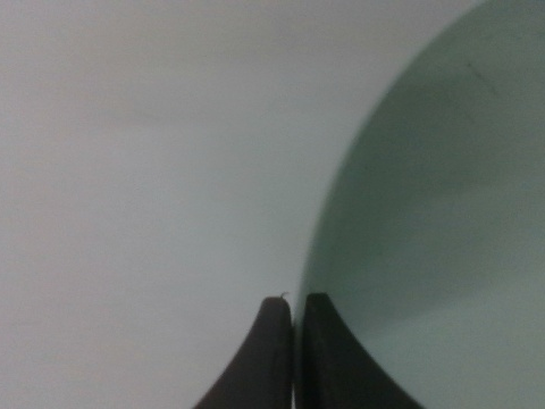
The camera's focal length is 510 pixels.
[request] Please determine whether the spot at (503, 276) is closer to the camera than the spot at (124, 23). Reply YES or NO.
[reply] YES
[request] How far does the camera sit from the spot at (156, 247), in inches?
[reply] 8.3
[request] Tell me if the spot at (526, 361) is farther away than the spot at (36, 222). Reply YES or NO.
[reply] NO
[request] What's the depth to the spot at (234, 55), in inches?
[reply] 9.1
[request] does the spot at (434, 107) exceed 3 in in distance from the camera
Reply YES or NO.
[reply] YES
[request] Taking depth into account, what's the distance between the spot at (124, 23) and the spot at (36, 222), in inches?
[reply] 3.6
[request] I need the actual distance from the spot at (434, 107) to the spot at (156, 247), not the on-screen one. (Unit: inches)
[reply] 4.7
